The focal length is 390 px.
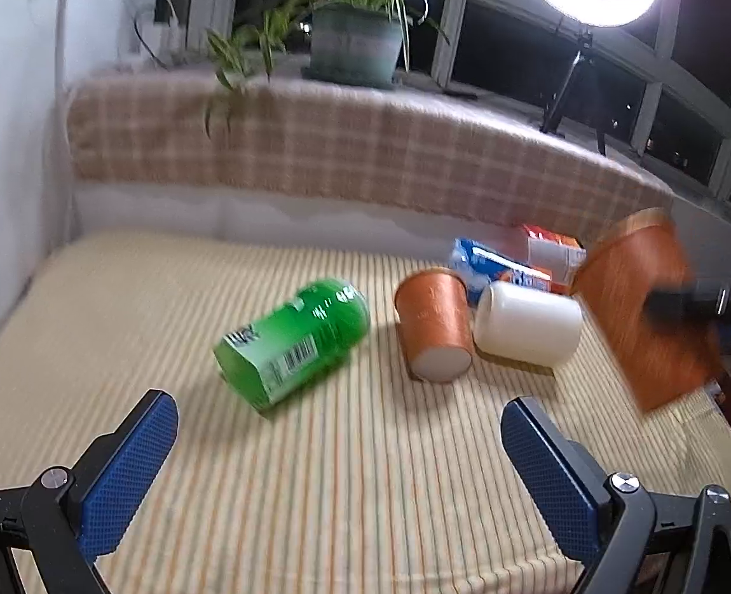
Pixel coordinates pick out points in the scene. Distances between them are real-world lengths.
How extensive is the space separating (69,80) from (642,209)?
0.862m

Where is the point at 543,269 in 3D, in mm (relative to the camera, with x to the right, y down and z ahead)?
(205, -31, 418)

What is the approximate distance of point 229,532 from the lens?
19.4cm

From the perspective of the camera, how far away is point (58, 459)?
0.190 metres

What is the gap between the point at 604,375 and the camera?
38.0 cm

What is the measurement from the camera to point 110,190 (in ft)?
1.386

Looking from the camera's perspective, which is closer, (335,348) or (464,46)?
(335,348)

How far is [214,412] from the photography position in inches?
10.31

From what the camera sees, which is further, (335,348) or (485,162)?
(485,162)

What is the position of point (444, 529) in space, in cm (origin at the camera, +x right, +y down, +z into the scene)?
(5.5, 15.3, 22.2)

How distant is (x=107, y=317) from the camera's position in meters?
0.310

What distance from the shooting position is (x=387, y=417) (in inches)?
11.54

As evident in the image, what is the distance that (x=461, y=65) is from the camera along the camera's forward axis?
104.0 centimetres

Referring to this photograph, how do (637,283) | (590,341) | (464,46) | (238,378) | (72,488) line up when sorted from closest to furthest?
(72,488), (637,283), (238,378), (590,341), (464,46)

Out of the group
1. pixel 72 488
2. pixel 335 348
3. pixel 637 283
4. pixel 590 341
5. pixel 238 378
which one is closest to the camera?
pixel 72 488

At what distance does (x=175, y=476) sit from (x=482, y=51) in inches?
50.94

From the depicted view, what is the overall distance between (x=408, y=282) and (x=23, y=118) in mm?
470

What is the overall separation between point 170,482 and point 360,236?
0.376m

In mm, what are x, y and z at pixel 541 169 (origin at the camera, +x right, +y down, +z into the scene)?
(239, -168, 468)

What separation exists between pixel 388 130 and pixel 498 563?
434 mm

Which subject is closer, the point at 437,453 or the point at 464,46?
the point at 437,453

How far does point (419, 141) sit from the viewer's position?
0.437 metres

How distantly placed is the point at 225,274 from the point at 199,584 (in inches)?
12.31
